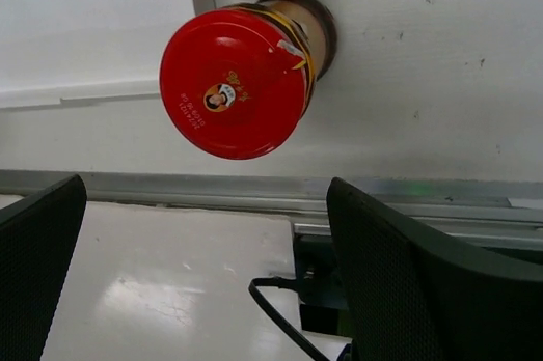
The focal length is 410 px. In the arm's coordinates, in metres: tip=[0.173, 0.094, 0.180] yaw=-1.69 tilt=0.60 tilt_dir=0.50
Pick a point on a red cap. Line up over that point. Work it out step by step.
Red cap: pixel (235, 92)
Going straight down, the gripper lands at: (239, 148)
Offset right in the picture: about -0.002 m
Offset up in the picture: about 0.026 m
Picture right, in the arm's axes = (cos(yaw), sin(yaw)) = (cos(-1.69), sin(-1.69)) = (-0.119, -0.993)
Picture up, in the arm's axes = (-sin(yaw), cos(yaw)) = (0.993, -0.119)
Move = offset right * picture right + offset up * picture up = -0.002 * (-0.119, -0.993) + 0.026 * (0.993, -0.119) = (0.026, -0.001) m
Target = tip + move = (0.173, 0.094) + (0.026, -0.001) = (0.199, 0.093) m
Distance to move = sqrt(0.026^2 + (-0.001)^2) = 0.026 m
Lined up already (within 0.02 m)? 0.026 >= 0.02, so no
